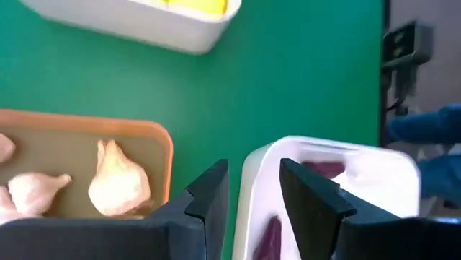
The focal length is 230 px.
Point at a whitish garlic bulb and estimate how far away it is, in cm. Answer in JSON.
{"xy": [119, 191], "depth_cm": 18.1}
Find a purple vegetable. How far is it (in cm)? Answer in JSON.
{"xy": [268, 249], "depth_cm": 23.5}
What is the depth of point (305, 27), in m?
0.28
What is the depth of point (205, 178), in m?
0.08
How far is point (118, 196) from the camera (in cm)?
18.0
